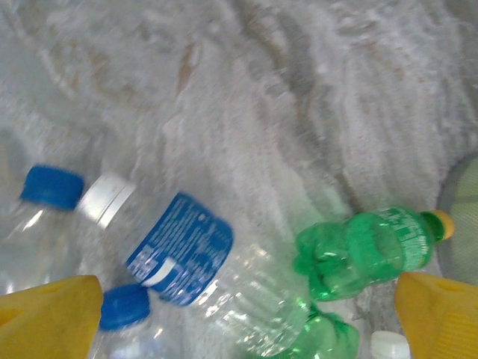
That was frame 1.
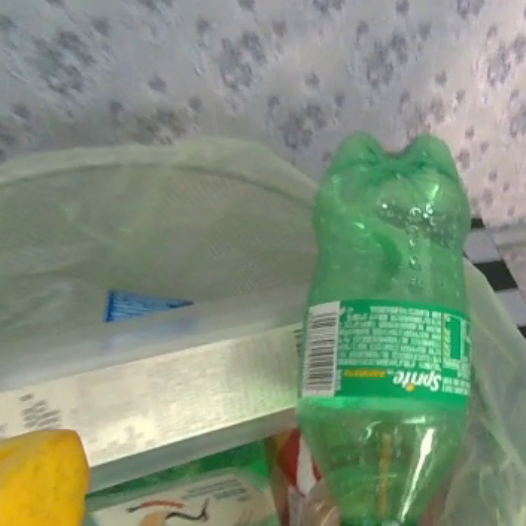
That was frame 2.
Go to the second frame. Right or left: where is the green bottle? Right.
